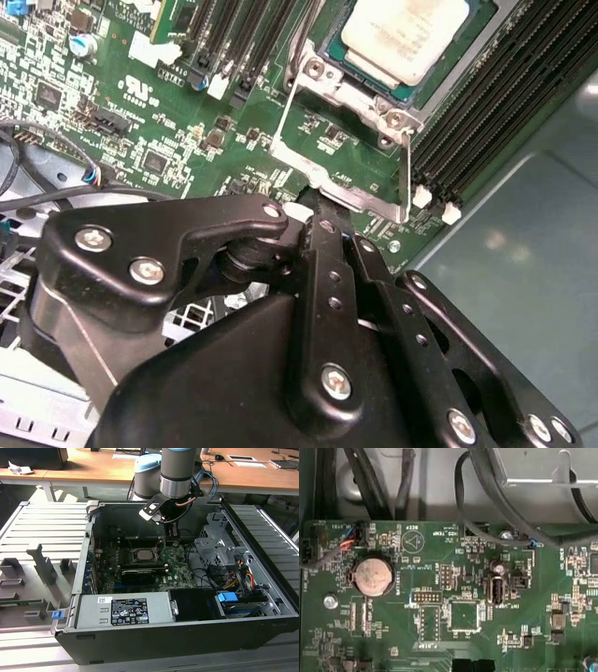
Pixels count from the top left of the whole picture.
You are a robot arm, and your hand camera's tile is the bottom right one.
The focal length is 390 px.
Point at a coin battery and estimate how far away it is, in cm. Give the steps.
Pixel: (373, 574)
Edge pixels: (357, 562), (389, 589)
Size in pixels = √((389 − 357)² + (589 − 562)²) = 42 px
Real size ≈ 2.2 cm
Depth = focal length × real size / size in pixels = 390 × 2.2 / 42 = 20.4 cm
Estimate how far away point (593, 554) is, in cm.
21.1
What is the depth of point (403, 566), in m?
0.211
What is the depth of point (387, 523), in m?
0.212
